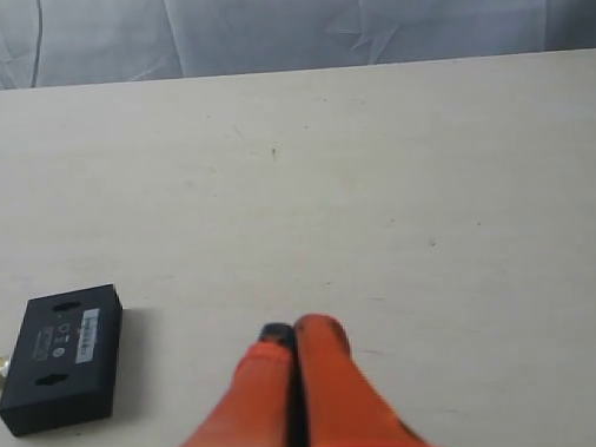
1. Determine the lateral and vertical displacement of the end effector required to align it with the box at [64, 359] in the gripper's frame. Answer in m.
0.125 m left and 0.117 m down.
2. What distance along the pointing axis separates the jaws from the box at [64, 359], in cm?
Around 17.6 cm.
